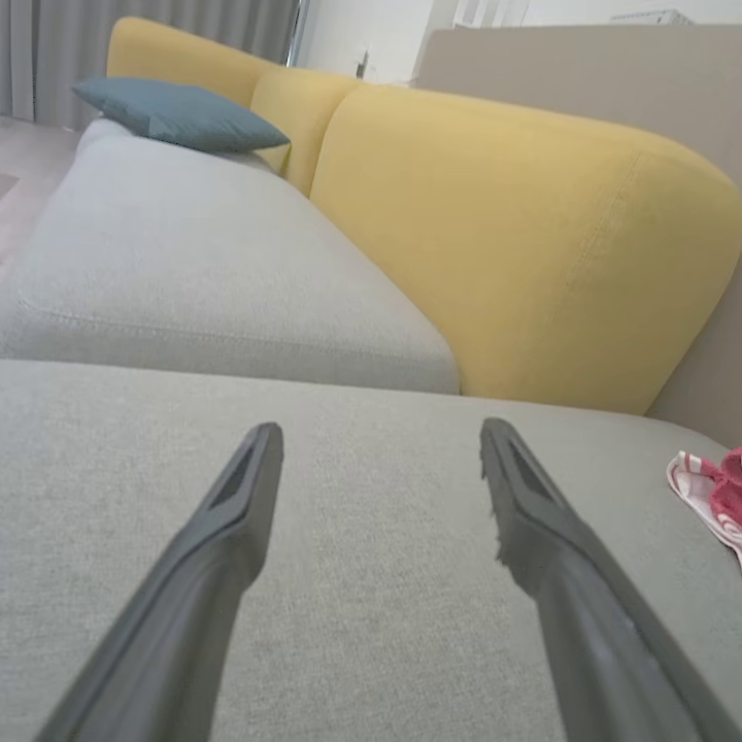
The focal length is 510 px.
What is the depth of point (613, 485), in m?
0.410
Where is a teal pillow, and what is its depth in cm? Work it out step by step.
Pixel: (178, 114)
Opposite edges: (73, 88), (288, 140)
Size in the image = √((288 - 73)² + (140 - 88)²) = 221 px
Actual size ≈ 65.3 cm
Distance = focal length · actual size / size in the image = 510 · 65.3 / 221 = 150.7 cm
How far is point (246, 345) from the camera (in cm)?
55.3
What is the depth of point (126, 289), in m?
0.523
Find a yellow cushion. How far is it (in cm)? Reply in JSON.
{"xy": [549, 225], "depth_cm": 63.9}
